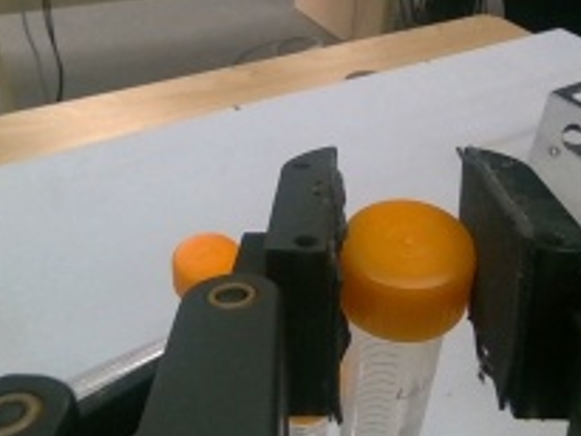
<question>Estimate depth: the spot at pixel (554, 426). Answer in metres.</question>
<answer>Around 0.278 m.</answer>
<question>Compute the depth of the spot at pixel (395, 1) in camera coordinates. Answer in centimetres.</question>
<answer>190.9 cm, roughly.</answer>
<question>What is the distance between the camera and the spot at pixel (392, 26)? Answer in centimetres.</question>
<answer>Around 198.1 cm.</answer>
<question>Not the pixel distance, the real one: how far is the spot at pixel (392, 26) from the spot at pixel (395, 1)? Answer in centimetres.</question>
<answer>My estimate is 9.4 cm.</answer>
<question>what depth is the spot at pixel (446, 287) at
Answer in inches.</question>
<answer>Looks like 3.4 in.</answer>
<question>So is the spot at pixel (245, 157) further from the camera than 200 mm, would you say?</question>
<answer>Yep.</answer>
